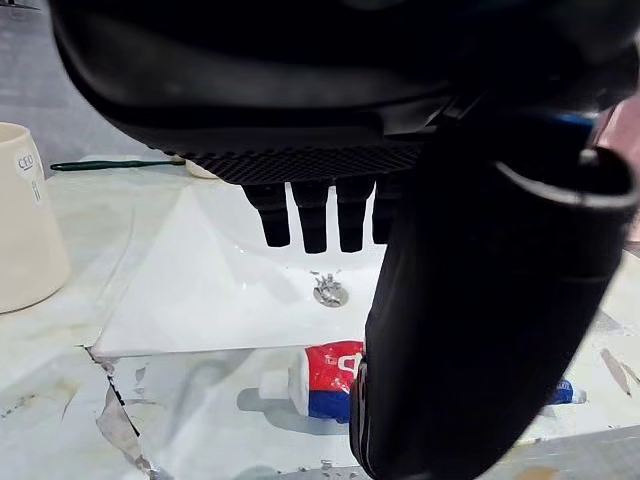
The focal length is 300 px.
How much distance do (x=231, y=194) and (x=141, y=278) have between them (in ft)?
0.775

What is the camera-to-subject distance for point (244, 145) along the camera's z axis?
61 mm

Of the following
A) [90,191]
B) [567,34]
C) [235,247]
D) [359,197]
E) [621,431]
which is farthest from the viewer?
[235,247]

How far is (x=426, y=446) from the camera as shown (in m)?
0.062

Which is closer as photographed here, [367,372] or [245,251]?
[367,372]

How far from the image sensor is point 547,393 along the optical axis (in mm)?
49

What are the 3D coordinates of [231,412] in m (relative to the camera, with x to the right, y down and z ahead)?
(-0.059, 0.091, 0.173)

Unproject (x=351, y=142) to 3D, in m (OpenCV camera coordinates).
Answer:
(0.003, -0.023, 0.063)

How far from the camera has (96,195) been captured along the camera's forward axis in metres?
0.370

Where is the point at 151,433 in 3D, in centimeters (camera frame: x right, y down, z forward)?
(-9.7, 9.5, 15.9)

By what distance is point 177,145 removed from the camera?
5.8cm

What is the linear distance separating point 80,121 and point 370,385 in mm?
606

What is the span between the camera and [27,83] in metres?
0.420

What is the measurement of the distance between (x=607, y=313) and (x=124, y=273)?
454 millimetres

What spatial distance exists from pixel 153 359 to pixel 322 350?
0.109 metres

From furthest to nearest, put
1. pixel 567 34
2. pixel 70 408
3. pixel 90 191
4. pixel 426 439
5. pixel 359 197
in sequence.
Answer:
pixel 90 191 > pixel 70 408 > pixel 359 197 > pixel 426 439 > pixel 567 34

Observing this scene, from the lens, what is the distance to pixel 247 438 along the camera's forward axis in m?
0.163

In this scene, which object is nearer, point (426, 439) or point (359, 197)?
point (426, 439)

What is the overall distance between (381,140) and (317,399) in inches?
6.07

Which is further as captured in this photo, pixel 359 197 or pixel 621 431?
pixel 621 431

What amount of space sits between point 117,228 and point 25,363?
6.75 inches

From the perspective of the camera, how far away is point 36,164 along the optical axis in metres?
0.207

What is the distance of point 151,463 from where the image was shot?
5.83 inches
